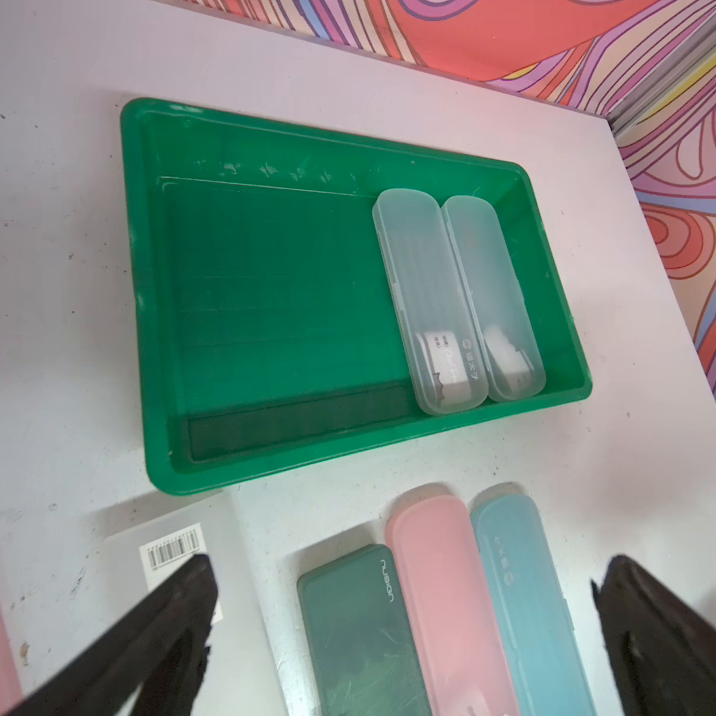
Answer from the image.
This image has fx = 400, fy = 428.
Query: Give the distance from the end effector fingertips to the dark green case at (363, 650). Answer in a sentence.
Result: The Euclidean distance from the gripper fingertips to the dark green case at (363, 650) is 225mm.
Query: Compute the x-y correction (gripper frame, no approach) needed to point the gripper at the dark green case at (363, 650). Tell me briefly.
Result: Move 29mm to the left and 203mm down.
